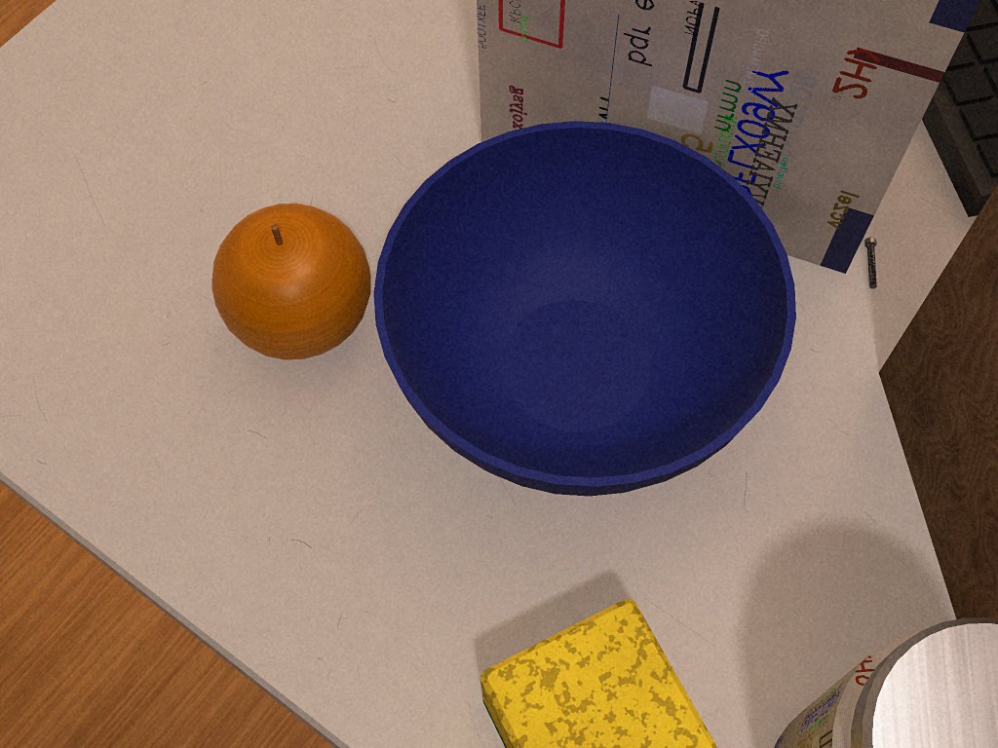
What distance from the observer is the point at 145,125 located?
517mm

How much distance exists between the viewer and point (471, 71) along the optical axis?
1.736ft

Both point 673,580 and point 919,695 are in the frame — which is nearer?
point 919,695

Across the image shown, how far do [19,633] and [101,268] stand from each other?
0.81 meters

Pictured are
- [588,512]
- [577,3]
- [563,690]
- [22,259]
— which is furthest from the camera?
[22,259]

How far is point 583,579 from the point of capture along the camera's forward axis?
0.42 m

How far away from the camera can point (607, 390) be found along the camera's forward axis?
45.3 cm

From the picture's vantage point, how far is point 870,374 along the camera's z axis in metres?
0.46

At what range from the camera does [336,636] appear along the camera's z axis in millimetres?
416

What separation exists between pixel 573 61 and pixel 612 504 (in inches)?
6.46

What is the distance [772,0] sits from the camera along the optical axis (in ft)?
1.22

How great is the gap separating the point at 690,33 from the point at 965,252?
116mm

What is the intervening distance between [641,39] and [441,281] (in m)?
0.12

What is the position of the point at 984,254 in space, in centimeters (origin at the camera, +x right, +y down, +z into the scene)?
(15.0, -3.7, 36.1)

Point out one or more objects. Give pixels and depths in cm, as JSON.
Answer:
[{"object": "bolt", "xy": [871, 261], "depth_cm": 47.9}]

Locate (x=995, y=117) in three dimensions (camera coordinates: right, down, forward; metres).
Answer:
(0.209, -0.108, 0.494)

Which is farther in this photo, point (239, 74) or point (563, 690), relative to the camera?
point (239, 74)

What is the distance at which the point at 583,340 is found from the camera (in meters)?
0.46
